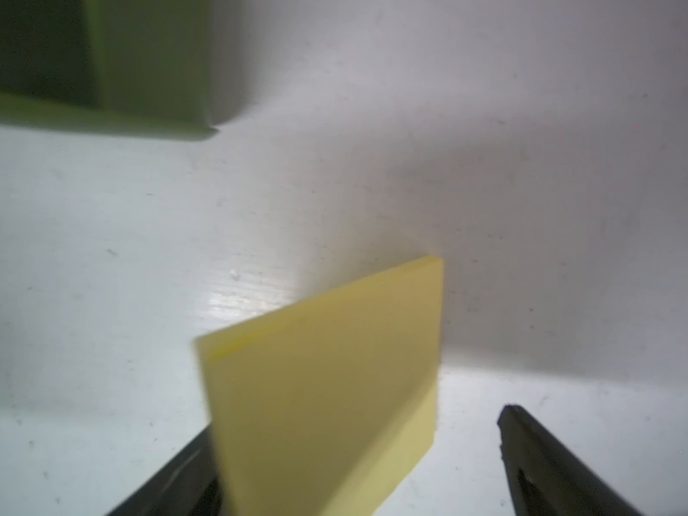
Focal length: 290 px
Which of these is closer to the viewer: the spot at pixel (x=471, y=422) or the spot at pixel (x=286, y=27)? The spot at pixel (x=286, y=27) is closest.
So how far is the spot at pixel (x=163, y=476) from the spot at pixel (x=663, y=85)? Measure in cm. Around 17.0 centimeters, point to point.
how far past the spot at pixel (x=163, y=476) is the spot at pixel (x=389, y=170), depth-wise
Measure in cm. It's 2.1 centimeters farther away.
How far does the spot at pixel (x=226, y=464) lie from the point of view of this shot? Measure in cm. Roughly 7.0 centimeters from the viewpoint.
